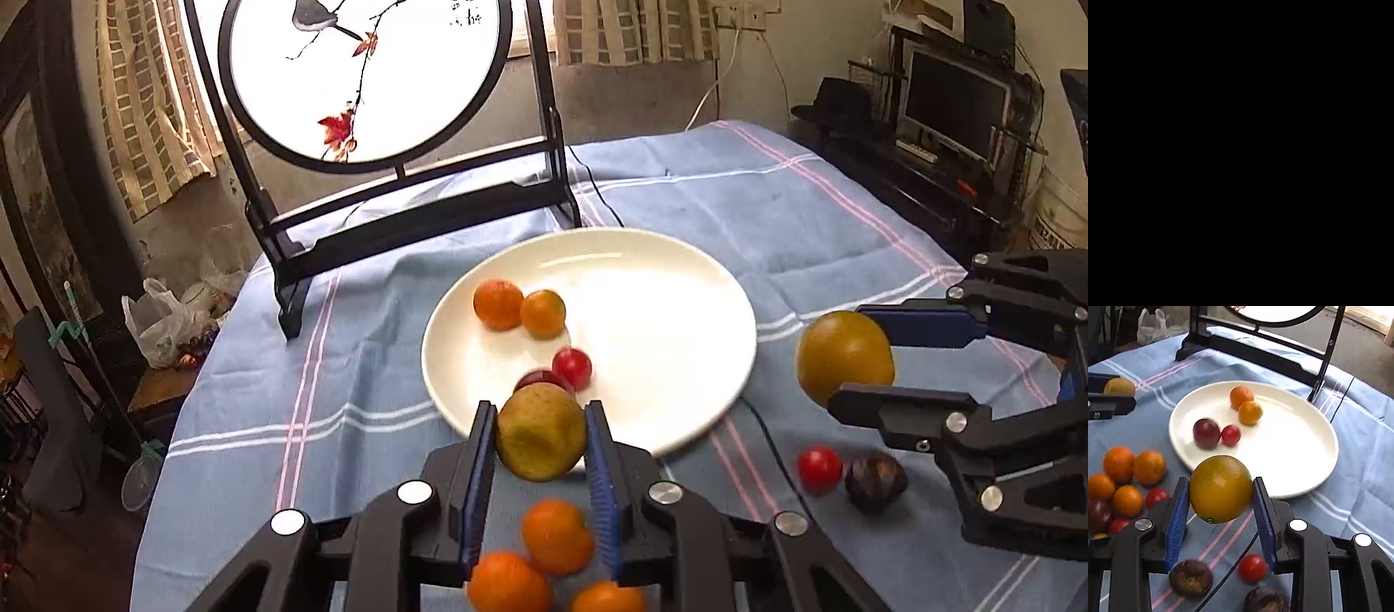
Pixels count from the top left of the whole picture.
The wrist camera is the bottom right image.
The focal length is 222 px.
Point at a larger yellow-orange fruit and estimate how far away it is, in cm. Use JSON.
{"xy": [1220, 488], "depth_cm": 11.1}
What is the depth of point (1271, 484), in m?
0.275
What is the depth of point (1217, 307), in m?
1.253
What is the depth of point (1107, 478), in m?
0.228
